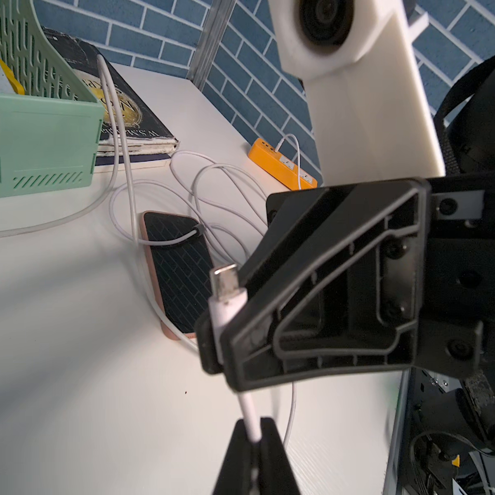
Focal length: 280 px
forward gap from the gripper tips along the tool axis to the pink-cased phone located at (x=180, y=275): 7.1 inches
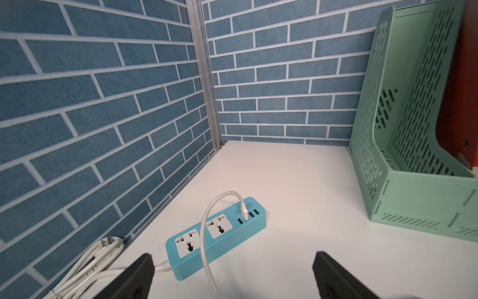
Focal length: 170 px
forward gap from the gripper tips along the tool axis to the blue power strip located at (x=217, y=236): 4.1 inches
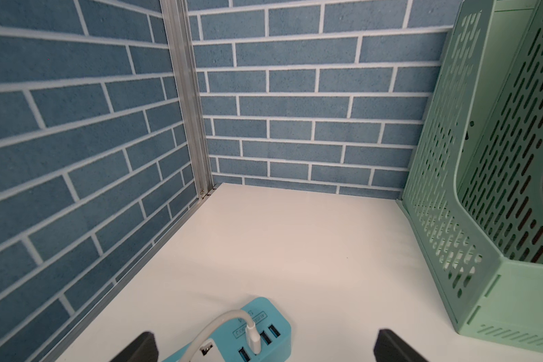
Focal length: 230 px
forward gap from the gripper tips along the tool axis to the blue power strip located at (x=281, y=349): 2.3 inches
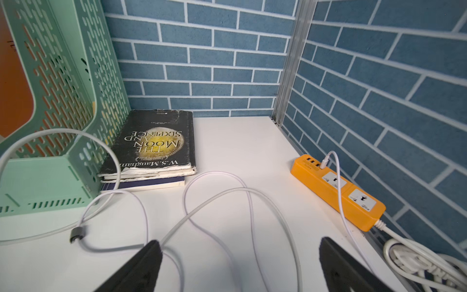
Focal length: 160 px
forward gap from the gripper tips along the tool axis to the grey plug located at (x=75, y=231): 3.3 inches
